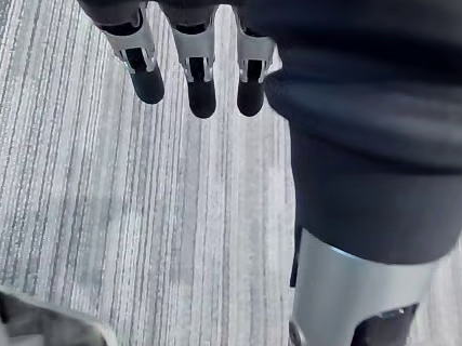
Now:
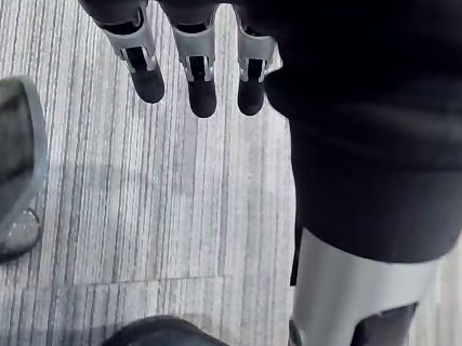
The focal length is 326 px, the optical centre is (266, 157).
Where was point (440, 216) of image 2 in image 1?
on the gripper
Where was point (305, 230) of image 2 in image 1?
on the gripper
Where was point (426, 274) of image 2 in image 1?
on the gripper
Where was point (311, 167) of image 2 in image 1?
on the gripper
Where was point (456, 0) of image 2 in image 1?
on the gripper
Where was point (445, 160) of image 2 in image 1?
on the gripper
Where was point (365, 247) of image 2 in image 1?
on the gripper
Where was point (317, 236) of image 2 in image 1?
on the gripper
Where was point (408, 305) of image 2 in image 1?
on the gripper
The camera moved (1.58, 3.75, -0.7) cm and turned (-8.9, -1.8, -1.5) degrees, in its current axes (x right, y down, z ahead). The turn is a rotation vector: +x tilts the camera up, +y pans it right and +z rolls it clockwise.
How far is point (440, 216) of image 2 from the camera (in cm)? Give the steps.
In image 1: it moves with the camera, so can't triangulate
Estimated depth ≈ 6.0 cm
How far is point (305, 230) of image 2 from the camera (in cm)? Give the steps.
In image 1: it moves with the camera, so can't triangulate
Estimated depth ≈ 7.2 cm
